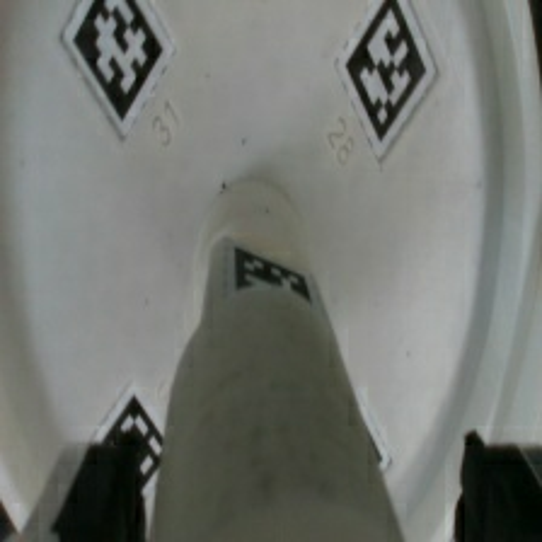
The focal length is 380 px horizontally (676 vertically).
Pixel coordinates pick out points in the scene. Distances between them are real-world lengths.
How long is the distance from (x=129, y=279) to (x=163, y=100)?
0.128ft

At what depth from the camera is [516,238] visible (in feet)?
0.449

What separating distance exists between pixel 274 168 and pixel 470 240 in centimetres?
7.6

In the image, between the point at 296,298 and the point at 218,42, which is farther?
the point at 218,42

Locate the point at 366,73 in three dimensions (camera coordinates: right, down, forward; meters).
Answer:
(0.031, -0.037, 0.130)

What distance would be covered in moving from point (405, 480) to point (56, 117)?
0.155 meters

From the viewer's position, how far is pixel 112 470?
2.91 inches

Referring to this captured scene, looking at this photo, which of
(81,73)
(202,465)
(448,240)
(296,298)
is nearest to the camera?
(202,465)

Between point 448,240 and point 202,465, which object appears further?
point 448,240

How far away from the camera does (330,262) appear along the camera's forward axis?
0.468 feet

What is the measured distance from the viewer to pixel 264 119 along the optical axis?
0.130m

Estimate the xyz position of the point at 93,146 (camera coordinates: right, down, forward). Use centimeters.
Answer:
(-6.1, -2.3, 12.8)

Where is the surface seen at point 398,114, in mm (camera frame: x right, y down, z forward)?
(43, -30, 133)

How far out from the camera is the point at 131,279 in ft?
0.455

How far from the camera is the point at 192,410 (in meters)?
0.064

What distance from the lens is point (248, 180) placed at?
134mm

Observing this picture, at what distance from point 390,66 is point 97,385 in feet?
0.411

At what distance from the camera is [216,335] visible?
0.074 meters

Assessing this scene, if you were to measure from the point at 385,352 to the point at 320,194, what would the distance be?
46 millimetres

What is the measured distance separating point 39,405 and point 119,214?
54 millimetres

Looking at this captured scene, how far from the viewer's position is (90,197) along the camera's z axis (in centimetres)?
13.2

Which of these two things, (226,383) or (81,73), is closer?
(226,383)

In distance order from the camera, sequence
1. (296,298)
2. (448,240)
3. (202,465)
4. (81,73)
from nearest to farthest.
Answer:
(202,465) < (296,298) < (81,73) < (448,240)
